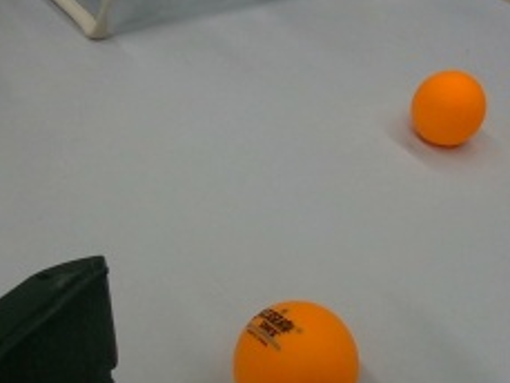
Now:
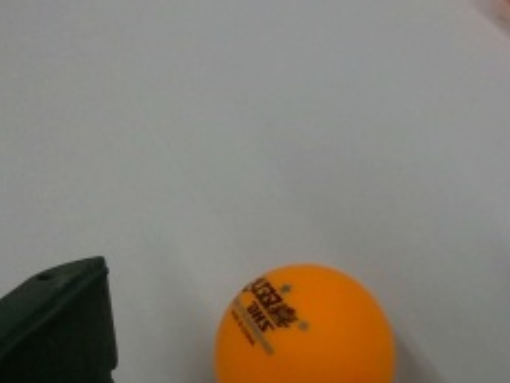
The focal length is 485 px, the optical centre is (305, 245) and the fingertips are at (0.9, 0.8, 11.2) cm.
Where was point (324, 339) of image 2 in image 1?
[313, 338]
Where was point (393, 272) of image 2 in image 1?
[351, 317]
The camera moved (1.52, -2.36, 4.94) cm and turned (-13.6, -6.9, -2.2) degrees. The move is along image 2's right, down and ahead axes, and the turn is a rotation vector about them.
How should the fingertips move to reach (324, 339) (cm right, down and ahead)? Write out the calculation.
Match in image 1: (313, 338)
Lens distortion: small
With the camera's turn undone = (313, 338) rotated by (13.6, 6.9, 2.2) degrees = (370, 223)
Disparity in y = 223 - 339 = -116 px
Pixels from centre = 223 - 245 = -22 px
Depth = (focal length * move down - pixels from centre * move ahead) / disparity = (485 * (-2.36) - (-22) * 4.94) / (-116) = (-1144.6 - (-108.68)) / (-116) = -1035.92 / (-116) = 8.9 cm
Right of the camera = (x - centre x) * depth / focal length = (324 - 305) * 8.9 / 485 = 0.3 cm
Down from the camera = (y - centre y) * depth / focal length = (339 - 245) * 8.9 / 485 = 1.7 cm
From the fingertips = (right, down, depth) - fingertips = (0.3, 1.7, 8.9) - (0.9, 0.8, 11.2) = (-0.6, 0.9, -2.3) cm
Between the fingers? maybe
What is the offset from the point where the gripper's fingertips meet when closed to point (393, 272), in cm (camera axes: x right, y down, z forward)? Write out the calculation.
Match in image 1: (351, 317)
Lens distortion: small
With the camera's turn undone = (351, 317) rotated by (13.6, 6.9, 2.2) degrees = (410, 204)
Disparity in y = 204 - 272 = -68 px
Pixels from centre = 204 - 245 = -41 px
Depth = (focal length * move down - pixels from centre * move ahead) / disparity = (485 * (-2.36) - (-41) * 4.94) / (-68) = (-1144.6 - (-202.54)) / (-68) = -942.06 / (-68) = 13.9 cm
Right of the camera = (x - centre x) * depth / focal length = (393 - 305) * 13.9 / 485 = 2.5 cm
Down from the camera = (y - centre y) * depth / focal length = (272 - 245) * 13.9 / 485 = 0.8 cm
From the fingertips = (right, down, depth) - fingertips = (2.5, 0.8, 13.9) - (0.9, 0.8, 11.2) = (1.6, 0.0, 2.7) cm
Between the fingers? no
